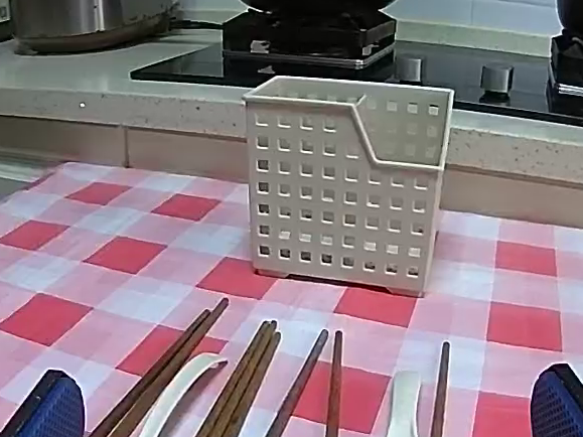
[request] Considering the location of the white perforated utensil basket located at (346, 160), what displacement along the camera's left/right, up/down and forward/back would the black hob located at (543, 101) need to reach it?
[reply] Left 24.4 centimeters / down 9.3 centimeters / back 23.5 centimeters
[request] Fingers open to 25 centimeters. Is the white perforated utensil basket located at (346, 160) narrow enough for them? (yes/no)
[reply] Yes
